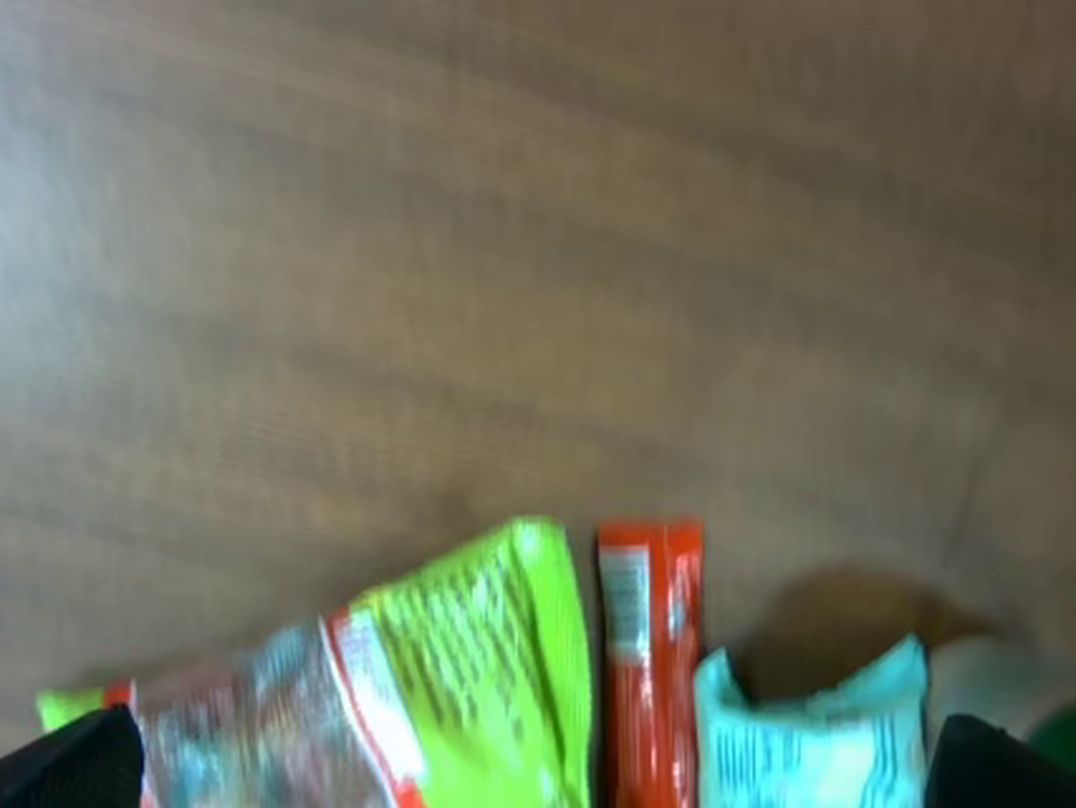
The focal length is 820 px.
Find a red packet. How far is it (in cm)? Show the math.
Location: (647, 546)
Opposite edges: (607, 714), (693, 714)
Size in the image = 693 − 607 = 86 px
Physical size ≈ 2.7 cm
Distance from the camera = focal length × physical size ÷ size in the image = 820 × 2.7 ÷ 86 = 25.7 cm
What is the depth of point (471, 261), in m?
0.260
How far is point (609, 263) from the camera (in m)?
0.264
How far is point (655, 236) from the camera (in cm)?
26.5
